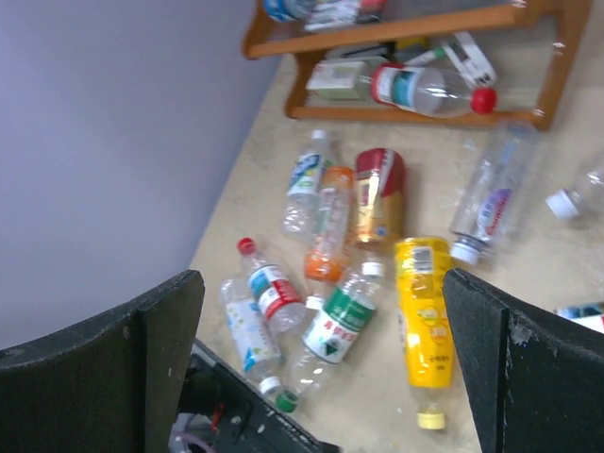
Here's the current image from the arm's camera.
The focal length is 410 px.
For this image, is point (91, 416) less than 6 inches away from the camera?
yes
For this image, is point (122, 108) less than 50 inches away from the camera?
yes
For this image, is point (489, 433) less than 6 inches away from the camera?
yes
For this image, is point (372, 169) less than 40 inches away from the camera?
yes
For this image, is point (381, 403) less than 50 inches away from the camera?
yes
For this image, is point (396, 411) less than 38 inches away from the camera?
yes
